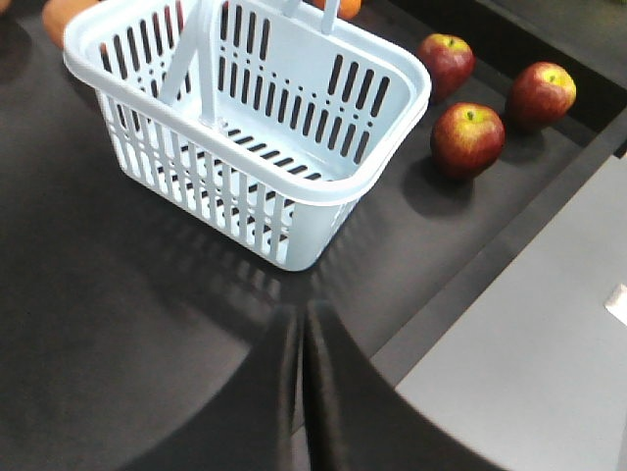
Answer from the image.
The distance from the camera to pixel (49, 107) is 51.9 cm.
The distance from the camera to pixel (184, 162) is 40.0 cm.
The distance from the camera to pixel (498, 36) is 67.0 cm.
The distance from the camera to pixel (415, 173) is 53.9 cm.
